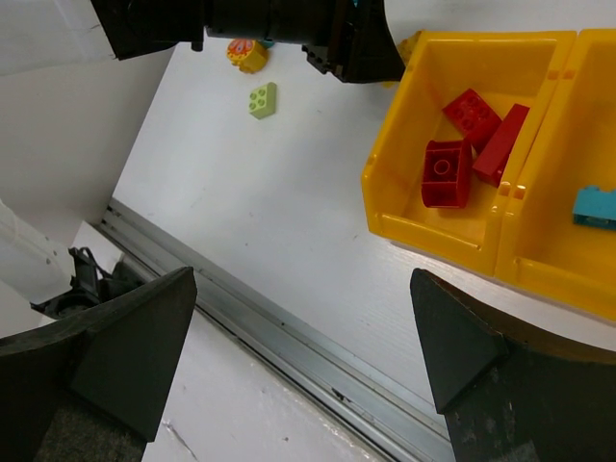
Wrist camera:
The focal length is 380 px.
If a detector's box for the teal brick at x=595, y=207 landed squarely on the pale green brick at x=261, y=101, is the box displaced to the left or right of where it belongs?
left

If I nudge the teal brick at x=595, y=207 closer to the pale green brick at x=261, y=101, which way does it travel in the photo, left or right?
left

